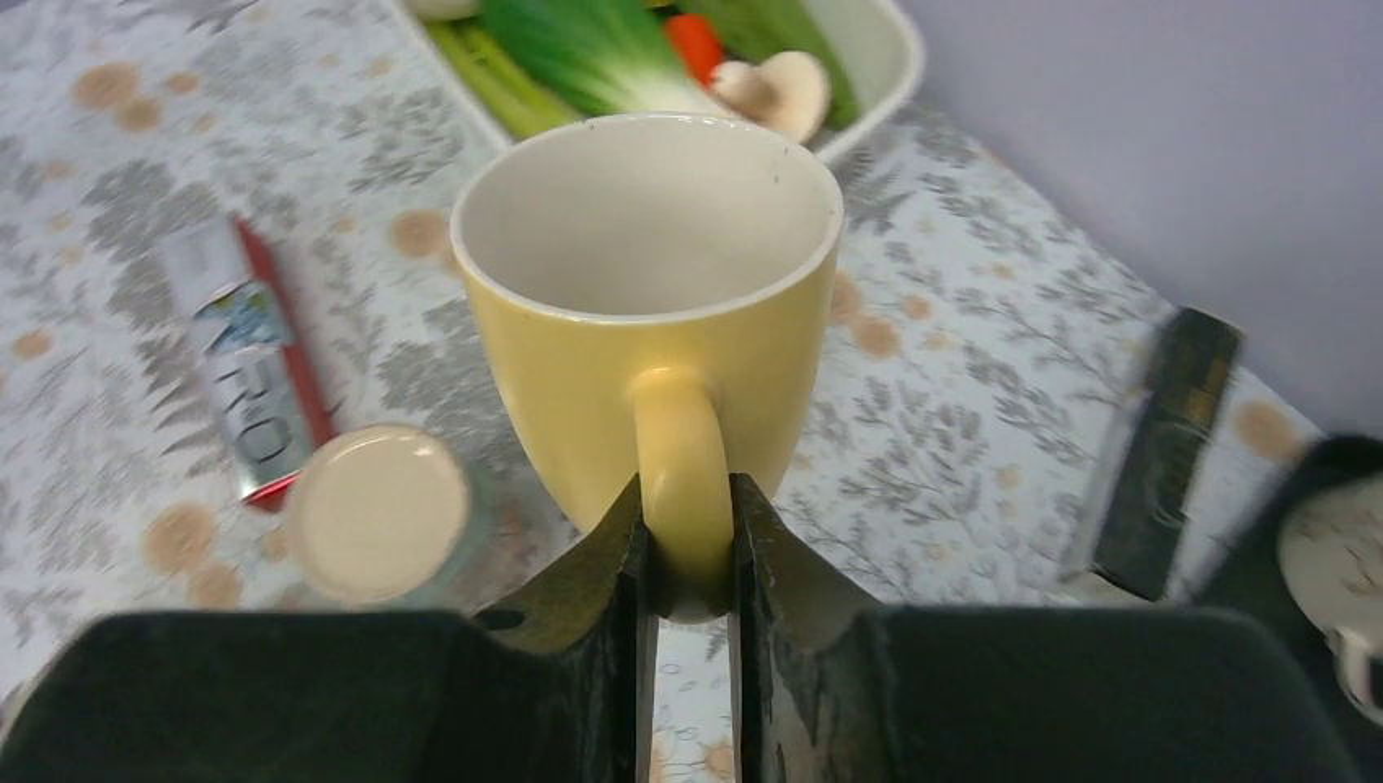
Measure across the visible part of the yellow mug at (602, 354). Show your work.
Physical span ≈ 7.0 cm
Edge pixels: (481, 336), (813, 386)
Span in the image = √((813 − 481)² + (386 − 336)²) = 336 px
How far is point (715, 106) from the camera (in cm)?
43.9
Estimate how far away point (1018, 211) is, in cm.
50.9
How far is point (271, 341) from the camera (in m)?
0.414
